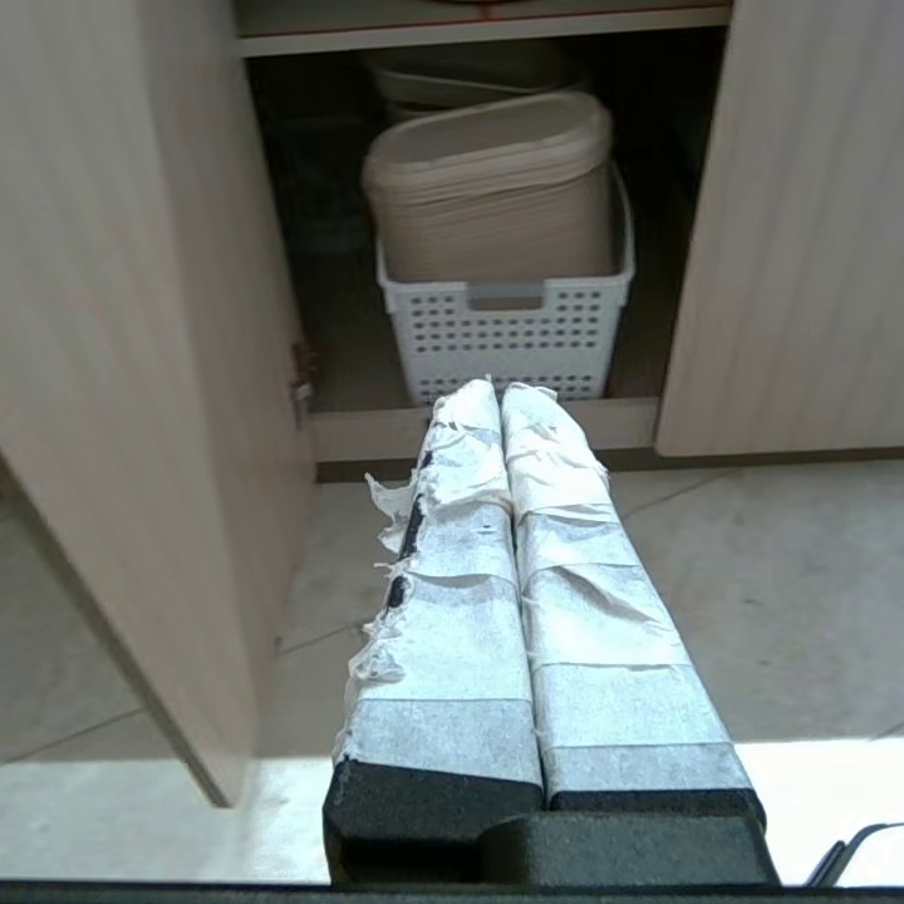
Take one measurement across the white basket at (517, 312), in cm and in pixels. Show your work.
Physical size: about 24.9 cm
Opposite edges: (397, 346), (630, 281)
Apparent size = sqrt((630 - 397)^2 + (346 - 281)^2) = 242 px
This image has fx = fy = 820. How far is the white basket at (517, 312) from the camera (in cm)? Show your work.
Depth = focal length * physical size / apparent size = 820 * 24.9 / 242 = 84.4 cm
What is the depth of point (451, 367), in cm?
89.3
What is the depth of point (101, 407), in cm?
45.2
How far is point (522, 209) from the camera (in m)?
0.76
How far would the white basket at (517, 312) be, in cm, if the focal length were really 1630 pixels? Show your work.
Depth = focal length * physical size / apparent size = 1630 * 24.9 / 242 = 167.7 cm
